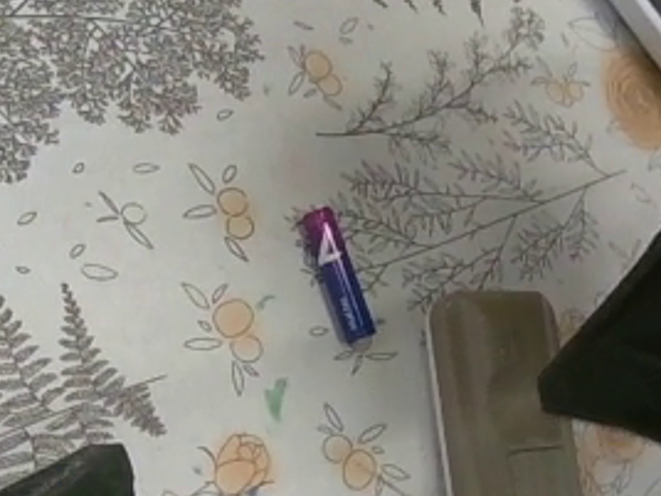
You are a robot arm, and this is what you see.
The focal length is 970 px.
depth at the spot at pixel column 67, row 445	26 cm
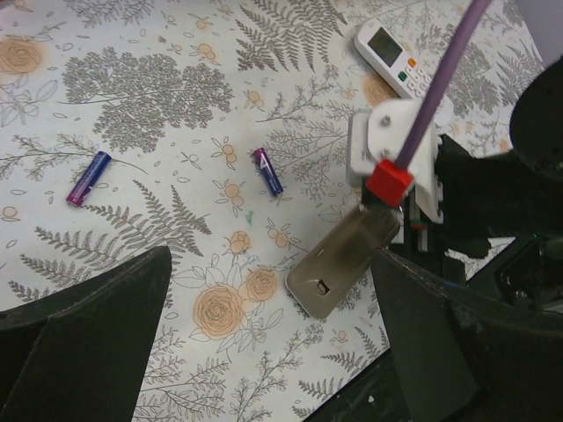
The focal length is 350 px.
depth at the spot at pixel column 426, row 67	43 cm
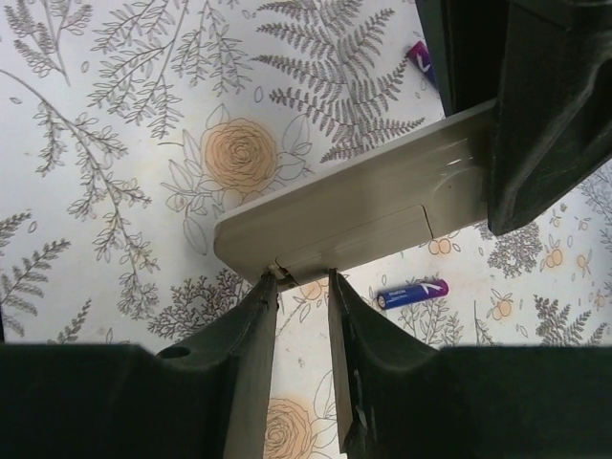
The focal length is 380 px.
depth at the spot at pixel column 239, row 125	20 cm
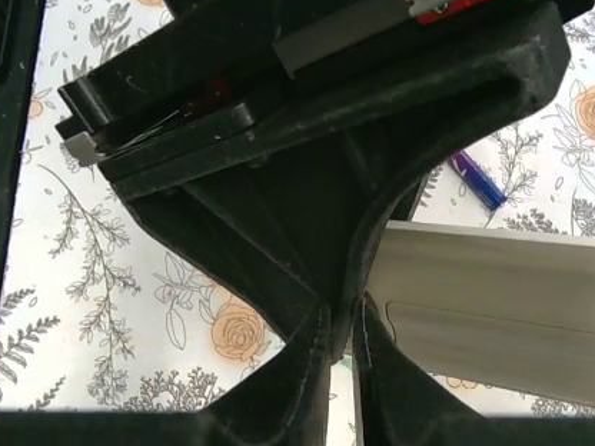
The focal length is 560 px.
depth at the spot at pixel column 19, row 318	28 cm
